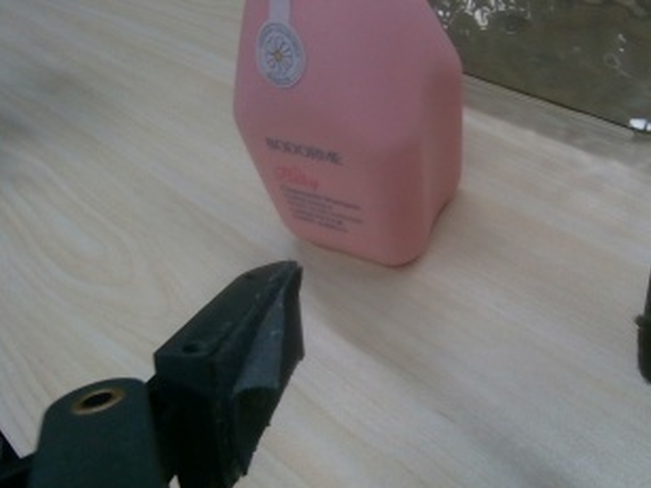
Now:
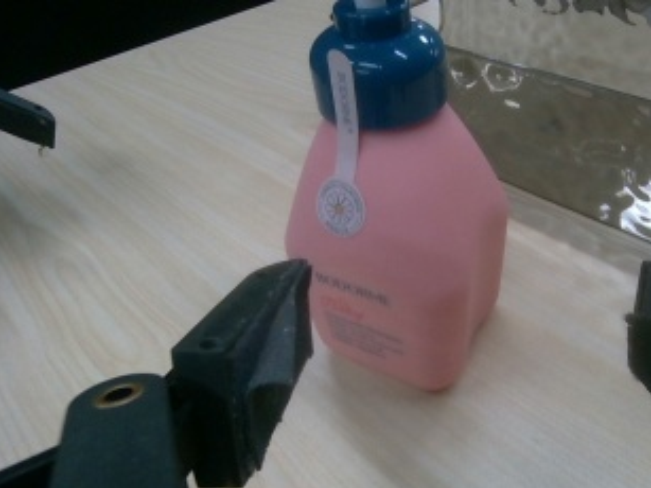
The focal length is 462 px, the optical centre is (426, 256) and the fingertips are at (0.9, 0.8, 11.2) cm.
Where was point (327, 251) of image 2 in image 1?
[273, 108]
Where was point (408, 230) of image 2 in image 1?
[350, 74]
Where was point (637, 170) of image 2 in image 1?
[597, 46]
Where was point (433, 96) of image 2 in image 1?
out of view
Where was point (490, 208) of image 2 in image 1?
[440, 65]
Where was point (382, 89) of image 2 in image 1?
out of view
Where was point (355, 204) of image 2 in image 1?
[293, 48]
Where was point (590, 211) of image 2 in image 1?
[555, 96]
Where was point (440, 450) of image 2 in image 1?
[406, 319]
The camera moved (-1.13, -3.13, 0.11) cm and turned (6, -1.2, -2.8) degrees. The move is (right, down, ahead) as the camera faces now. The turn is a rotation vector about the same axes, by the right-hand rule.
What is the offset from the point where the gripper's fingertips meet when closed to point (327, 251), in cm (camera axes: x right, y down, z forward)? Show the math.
Same point in image 1: (273, 108)
Lens distortion: small
Without the rotation = (273, 108) rotated by (-6, 1.2, 2.8) degrees = (294, 154)
Parallax in y = 154 - 251 = -97 px
Pixels from centre = 154 - 256 = -102 px
Depth = (focal length · move down - pixels from centre · move ahead) / parallax = (462 · (-3.13) - (-102) · 0.11) / (-97) = (-1446.06 - (-11.22)) / (-97) = -1434.84 / (-97) = 14.8 cm
Right of the camera = (x - centre x) · depth / focal length = (327 - 426) · 14.8 / 462 = -3.2 cm
Down from the camera = (y - centre y) · depth / focal length = (251 - 256) · 14.8 / 462 = -0.2 cm
From the fingertips = (right, down, depth) - fingertips = (-3.2, -0.2, 14.8) - (0.9, 0.8, 11.2) = (-4.1, -1.0, 3.6) cm
Between the fingers? no
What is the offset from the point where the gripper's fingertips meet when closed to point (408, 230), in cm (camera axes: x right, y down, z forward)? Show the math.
Same point in image 1: (350, 74)
Lens distortion: small
Without the rotation = (350, 74) rotated by (-6, 1.2, 2.8) degrees = (370, 125)
Parallax in y = 125 - 230 = -105 px
Pixels from centre = 125 - 256 = -131 px
Depth = (focal length · move down - pixels from centre · move ahead) / parallax = (462 · (-3.13) - (-131) · 0.11) / (-105) = (-1446.06 - (-14.41)) / (-105) = -1431.65 / (-105) = 13.6 cm
Right of the camera = (x - centre x) · depth / focal length = (408 - 426) · 13.6 / 462 = -0.5 cm
Down from the camera = (y - centre y) · depth / focal length = (230 - 256) · 13.6 / 462 = -0.8 cm
From the fingertips = (right, down, depth) - fingertips = (-0.5, -0.8, 13.6) - (0.9, 0.8, 11.2) = (-1.4, -1.6, 2.4) cm
Between the fingers? no
